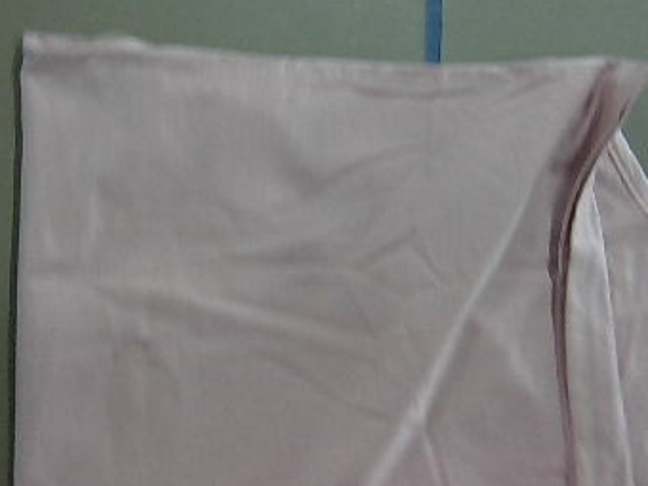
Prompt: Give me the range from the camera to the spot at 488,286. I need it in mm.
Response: 450 mm

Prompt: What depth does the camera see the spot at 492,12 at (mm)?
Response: 478 mm

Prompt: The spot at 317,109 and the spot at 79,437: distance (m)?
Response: 0.189 m

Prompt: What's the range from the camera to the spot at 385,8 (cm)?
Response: 45.7 cm

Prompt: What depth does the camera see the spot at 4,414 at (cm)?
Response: 37.0 cm

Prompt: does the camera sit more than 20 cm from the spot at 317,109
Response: yes

